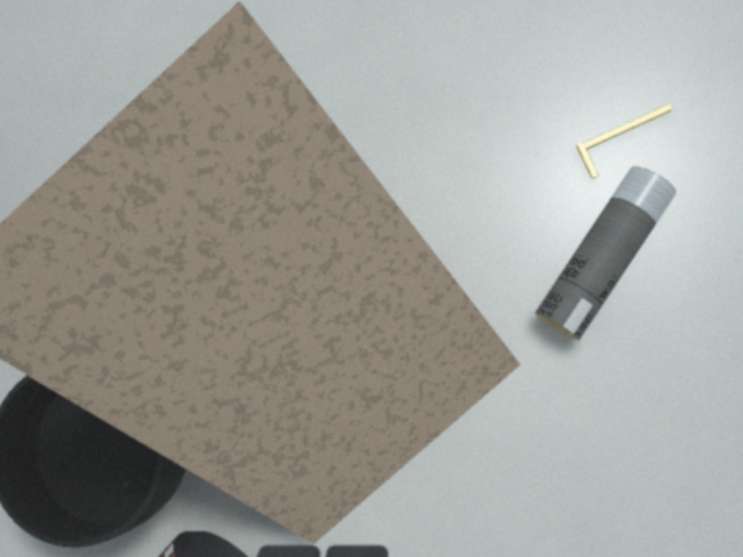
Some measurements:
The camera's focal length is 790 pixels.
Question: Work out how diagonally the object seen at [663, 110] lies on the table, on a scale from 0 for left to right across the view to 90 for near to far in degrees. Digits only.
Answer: 23

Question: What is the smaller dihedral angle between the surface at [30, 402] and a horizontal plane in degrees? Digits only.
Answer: 87

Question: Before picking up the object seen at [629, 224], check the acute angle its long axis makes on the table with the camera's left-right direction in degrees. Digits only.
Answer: 56

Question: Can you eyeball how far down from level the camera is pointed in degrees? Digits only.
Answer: 78

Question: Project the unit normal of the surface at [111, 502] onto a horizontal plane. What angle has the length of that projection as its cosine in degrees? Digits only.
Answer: 90

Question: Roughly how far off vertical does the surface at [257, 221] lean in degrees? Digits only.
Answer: 38

